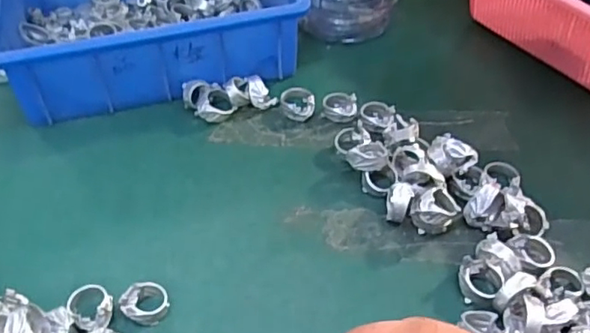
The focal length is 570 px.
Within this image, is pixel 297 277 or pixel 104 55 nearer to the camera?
pixel 297 277

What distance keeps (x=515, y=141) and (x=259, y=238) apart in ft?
0.70

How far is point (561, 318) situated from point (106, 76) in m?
0.35

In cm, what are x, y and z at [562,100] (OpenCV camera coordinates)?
(21.7, -5.3, 46.1)

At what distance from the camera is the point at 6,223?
1.267ft

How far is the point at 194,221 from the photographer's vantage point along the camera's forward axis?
38.3 cm

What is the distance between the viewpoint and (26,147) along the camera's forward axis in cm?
43.7

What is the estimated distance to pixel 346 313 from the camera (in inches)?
13.34

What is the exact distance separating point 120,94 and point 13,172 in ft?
0.32

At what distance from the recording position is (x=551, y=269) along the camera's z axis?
34.5 cm

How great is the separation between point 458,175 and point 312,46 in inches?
7.50

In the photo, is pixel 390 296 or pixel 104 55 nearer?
pixel 390 296

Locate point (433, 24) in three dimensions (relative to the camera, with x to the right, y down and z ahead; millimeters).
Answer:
(134, -137, 549)

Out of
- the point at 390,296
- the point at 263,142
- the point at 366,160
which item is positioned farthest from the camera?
the point at 263,142

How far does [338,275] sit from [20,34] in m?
0.33

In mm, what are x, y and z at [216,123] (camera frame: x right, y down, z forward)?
(-62, -34, 447)

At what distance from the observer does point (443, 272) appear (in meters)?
0.35

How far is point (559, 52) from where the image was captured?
0.47 m

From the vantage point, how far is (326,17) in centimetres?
53.7

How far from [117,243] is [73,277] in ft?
0.11

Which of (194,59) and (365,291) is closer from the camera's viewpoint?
(365,291)

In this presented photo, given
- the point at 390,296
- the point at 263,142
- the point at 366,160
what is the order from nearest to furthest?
the point at 390,296
the point at 366,160
the point at 263,142

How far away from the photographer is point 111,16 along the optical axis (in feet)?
1.68
